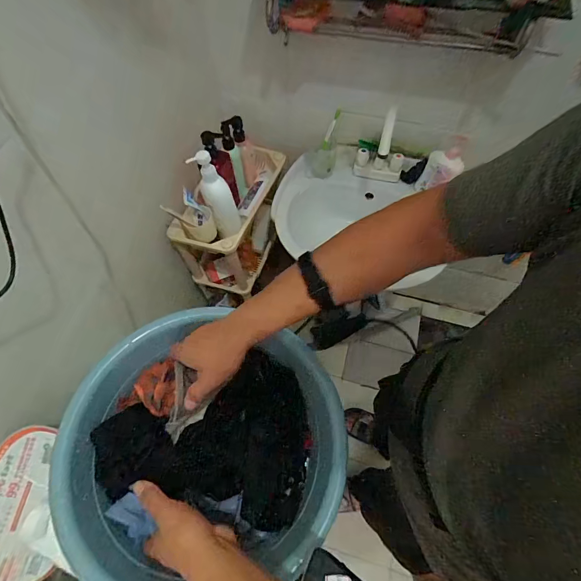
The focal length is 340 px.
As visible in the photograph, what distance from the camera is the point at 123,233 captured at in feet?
3.56

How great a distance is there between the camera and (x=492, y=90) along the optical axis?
0.84 m

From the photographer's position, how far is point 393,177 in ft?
3.57

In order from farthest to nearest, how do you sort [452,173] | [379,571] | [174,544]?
1. [379,571]
2. [452,173]
3. [174,544]

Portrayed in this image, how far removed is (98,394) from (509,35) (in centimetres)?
101.1

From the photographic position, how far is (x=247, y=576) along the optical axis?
0.33 metres

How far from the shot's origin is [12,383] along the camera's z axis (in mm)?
675

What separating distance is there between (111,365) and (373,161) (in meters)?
0.95

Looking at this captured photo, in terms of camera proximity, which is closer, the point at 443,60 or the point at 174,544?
the point at 174,544

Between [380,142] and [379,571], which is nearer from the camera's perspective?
[380,142]

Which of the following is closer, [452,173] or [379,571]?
[452,173]

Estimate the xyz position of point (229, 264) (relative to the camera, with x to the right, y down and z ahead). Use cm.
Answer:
(-20.2, -8.6, 113.1)

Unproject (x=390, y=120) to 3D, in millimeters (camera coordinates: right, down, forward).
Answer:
(287, -487, 981)

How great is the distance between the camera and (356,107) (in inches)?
39.60

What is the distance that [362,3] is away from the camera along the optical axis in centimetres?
73.1

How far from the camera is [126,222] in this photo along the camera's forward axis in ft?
3.54

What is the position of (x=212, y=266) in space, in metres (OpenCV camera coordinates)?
(-0.261, -0.082, 1.156)

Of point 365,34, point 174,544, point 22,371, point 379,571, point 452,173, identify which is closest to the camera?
point 174,544

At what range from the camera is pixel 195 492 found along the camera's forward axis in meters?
0.50

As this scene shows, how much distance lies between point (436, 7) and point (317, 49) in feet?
1.06

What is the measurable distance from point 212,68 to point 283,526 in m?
1.21

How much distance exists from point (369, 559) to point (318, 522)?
106.7 cm

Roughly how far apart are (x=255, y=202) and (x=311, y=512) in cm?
81.2
